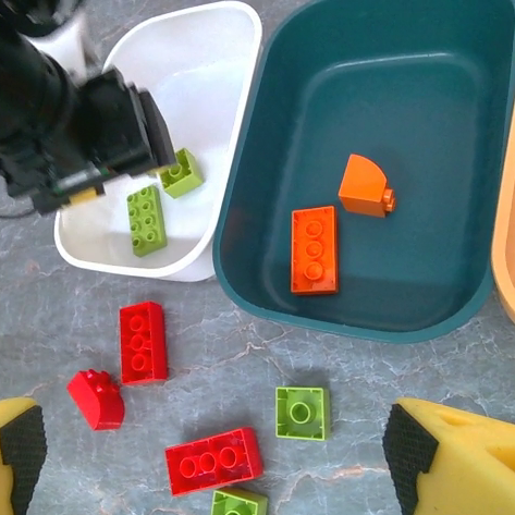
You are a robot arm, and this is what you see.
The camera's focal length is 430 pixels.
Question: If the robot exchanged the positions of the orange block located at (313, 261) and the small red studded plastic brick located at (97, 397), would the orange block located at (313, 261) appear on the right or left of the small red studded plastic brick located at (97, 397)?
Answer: left

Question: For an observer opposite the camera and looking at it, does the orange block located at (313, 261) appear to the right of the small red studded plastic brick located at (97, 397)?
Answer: no

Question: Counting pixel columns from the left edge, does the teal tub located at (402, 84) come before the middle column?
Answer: no

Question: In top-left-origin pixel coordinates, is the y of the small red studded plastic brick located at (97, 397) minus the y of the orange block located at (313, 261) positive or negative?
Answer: positive

